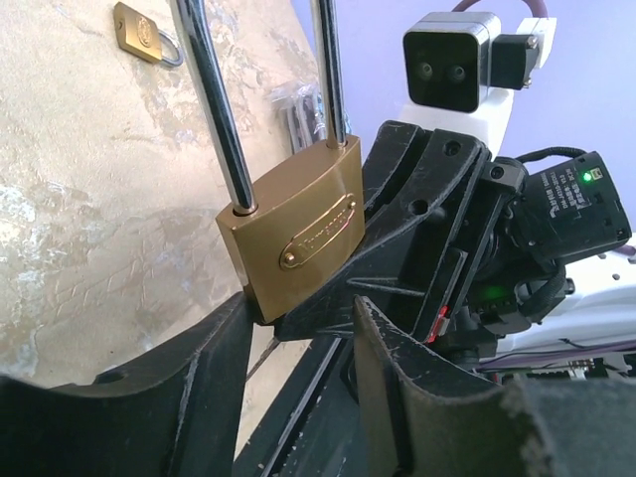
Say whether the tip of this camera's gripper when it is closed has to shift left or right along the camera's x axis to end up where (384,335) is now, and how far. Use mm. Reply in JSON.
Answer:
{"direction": "right", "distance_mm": 24}

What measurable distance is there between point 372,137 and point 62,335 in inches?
22.85

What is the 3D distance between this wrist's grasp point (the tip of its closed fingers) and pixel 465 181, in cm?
9.5

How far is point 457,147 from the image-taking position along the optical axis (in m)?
0.179

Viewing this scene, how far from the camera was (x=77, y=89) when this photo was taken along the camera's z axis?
0.250 meters

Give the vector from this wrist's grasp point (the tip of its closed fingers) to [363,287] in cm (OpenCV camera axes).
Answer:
(2.5, -0.5, 1.8)

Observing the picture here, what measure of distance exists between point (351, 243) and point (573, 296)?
240mm

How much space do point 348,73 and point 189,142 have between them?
0.417 meters

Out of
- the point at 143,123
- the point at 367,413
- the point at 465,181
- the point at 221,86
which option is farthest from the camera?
the point at 143,123

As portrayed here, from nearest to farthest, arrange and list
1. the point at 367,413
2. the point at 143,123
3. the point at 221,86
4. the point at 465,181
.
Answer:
1. the point at 221,86
2. the point at 367,413
3. the point at 465,181
4. the point at 143,123

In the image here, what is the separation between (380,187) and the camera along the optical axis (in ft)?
0.601

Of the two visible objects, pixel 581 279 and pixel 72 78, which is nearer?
pixel 72 78

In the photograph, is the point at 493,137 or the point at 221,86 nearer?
the point at 221,86

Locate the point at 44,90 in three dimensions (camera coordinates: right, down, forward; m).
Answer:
(-0.169, -0.091, 0.231)

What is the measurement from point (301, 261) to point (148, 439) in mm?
73

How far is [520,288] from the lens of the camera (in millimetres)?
283

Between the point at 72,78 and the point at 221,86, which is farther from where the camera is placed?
the point at 72,78

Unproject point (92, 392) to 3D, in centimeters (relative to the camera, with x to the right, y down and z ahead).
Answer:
(-3.8, 2.5, 6.3)

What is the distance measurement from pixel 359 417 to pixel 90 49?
1.338 feet

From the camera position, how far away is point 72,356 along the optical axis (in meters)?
0.204

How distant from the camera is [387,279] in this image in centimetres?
18.0

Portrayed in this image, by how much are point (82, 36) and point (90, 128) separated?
0.072m

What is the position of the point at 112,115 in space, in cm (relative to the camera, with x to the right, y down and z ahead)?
(-14.8, -8.8, 26.8)

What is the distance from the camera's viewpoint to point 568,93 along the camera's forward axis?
1.839 ft

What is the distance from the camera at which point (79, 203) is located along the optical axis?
0.231m

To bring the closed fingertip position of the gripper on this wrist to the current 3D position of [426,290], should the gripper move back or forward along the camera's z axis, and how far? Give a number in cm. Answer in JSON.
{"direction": "forward", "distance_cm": 3.6}

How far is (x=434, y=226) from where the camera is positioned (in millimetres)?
182
